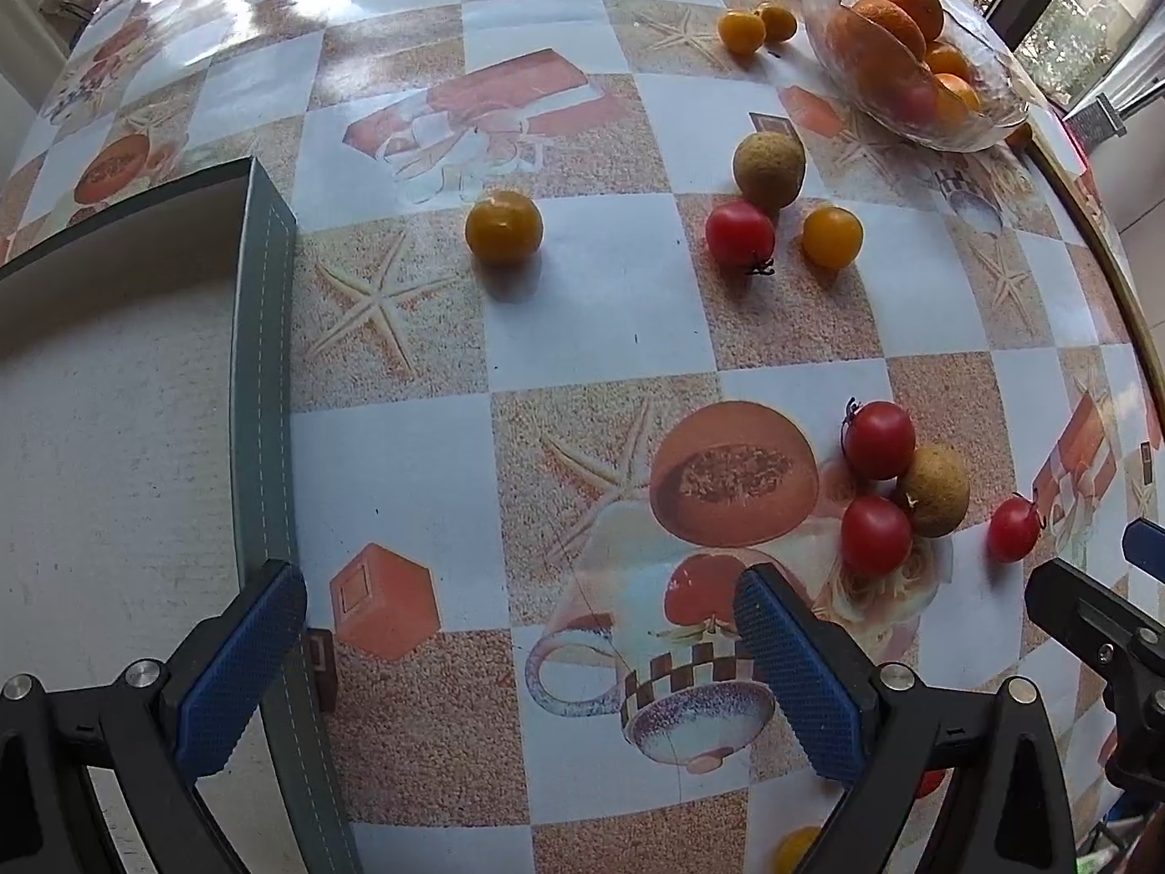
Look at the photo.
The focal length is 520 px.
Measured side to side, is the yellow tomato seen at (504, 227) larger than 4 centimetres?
no
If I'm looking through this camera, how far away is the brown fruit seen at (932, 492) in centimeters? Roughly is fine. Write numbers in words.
eleven centimetres
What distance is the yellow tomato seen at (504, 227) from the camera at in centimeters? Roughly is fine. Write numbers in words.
fourteen centimetres
